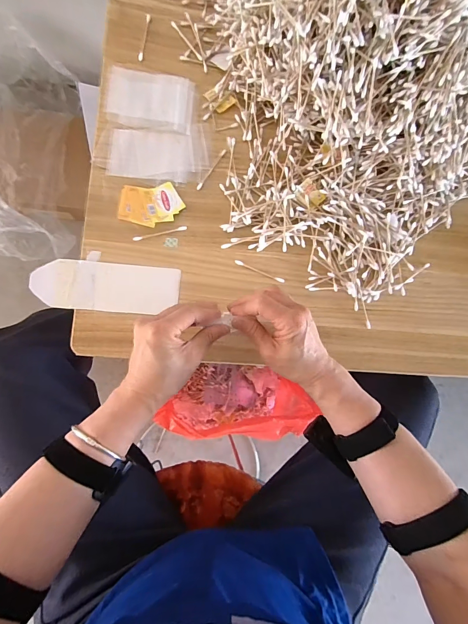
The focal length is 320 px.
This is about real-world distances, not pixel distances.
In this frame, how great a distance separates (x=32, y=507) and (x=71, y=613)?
19.1cm

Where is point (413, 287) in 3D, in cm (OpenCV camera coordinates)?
(27.7, -3.7, 49.9)

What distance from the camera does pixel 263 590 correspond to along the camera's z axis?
1.142ft

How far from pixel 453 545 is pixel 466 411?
3.317ft

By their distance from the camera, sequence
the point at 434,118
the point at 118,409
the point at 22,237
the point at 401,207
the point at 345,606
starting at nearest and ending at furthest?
1. the point at 118,409
2. the point at 345,606
3. the point at 434,118
4. the point at 401,207
5. the point at 22,237

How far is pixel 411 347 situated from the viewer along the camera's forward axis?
0.49 meters

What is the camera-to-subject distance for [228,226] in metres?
0.47

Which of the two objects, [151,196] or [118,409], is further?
[151,196]

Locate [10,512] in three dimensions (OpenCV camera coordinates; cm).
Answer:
(-18.6, 16.7, 26.9)

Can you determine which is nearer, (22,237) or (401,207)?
(401,207)

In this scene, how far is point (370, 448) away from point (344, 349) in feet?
0.55

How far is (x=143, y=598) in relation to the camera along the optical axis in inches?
12.74

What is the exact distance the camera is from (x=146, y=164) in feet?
1.55

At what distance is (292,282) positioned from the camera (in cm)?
47.8

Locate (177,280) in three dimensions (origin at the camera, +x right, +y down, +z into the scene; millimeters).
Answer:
(-80, -44, 461)

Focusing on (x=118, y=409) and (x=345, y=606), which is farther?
(x=345, y=606)

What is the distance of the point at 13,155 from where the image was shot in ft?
3.31

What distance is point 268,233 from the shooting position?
18.34 inches

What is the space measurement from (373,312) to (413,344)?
8.1 cm

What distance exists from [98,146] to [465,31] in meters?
0.50

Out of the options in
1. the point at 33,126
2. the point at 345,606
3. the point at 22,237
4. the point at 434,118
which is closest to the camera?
the point at 345,606

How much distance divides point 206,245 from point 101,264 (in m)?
0.15

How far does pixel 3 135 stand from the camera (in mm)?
1005
